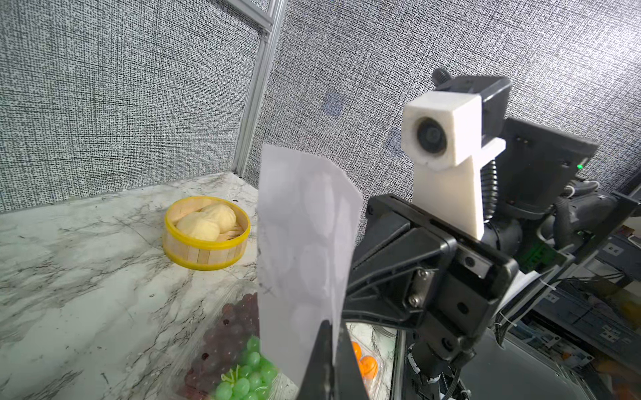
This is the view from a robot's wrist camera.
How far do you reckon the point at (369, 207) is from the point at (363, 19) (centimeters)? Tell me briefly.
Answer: I get 64.1 centimeters.
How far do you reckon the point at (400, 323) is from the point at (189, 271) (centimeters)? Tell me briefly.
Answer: I get 41.4 centimeters.
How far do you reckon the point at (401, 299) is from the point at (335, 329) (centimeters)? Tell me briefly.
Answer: I get 7.1 centimeters.
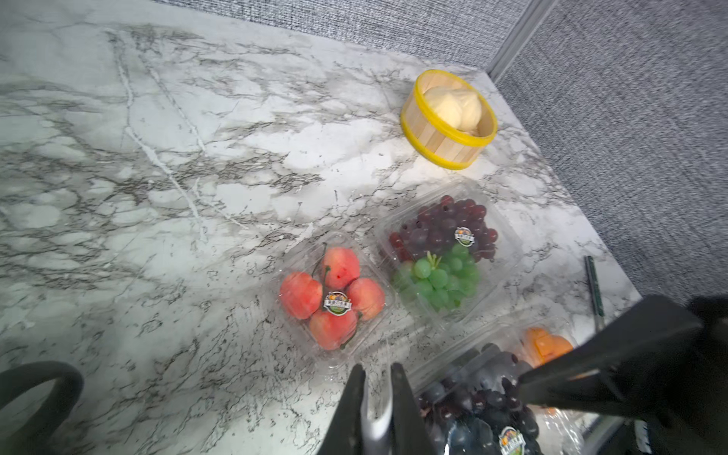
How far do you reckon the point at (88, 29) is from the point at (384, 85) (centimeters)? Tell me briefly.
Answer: I get 40.1 centimeters.
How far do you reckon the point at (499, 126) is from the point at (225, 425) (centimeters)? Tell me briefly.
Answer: I get 66.3 centimeters.
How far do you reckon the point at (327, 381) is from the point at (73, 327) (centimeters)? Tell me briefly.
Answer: I get 19.7 centimeters.
